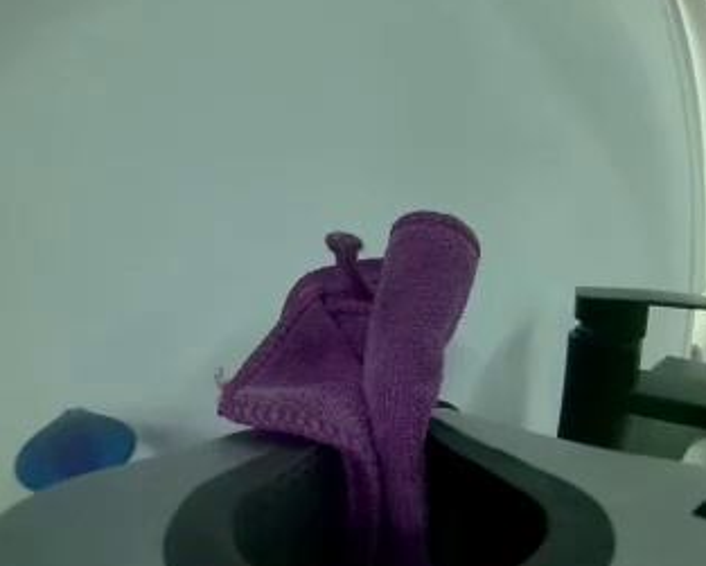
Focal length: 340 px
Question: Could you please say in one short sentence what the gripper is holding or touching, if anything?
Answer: The gripper appears to be holding a purple cloth.

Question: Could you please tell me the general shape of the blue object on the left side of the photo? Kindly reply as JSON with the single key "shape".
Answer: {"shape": "rounded"}

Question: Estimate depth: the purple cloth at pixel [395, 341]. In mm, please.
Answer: 92

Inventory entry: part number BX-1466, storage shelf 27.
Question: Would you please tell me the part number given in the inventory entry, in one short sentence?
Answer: The part number is BX-1466.

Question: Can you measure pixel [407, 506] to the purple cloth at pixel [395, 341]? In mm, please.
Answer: 45

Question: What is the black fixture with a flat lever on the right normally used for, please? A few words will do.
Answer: Turning water on and off

